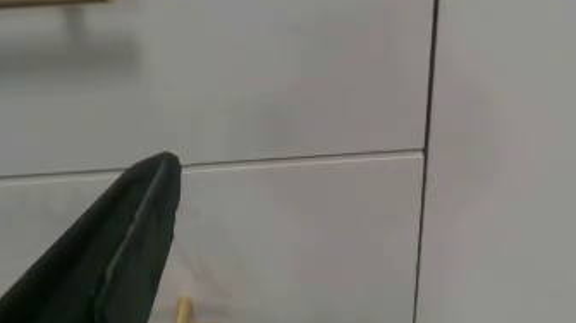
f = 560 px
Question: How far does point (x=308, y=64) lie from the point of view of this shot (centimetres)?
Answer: Approximately 25.5 centimetres

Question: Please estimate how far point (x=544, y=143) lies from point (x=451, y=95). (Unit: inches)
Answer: Approximately 2.6 inches

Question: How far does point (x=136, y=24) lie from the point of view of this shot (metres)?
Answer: Approximately 0.248 metres

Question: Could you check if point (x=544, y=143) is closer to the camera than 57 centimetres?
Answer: Yep

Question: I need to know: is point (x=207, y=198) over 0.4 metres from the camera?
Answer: Nope

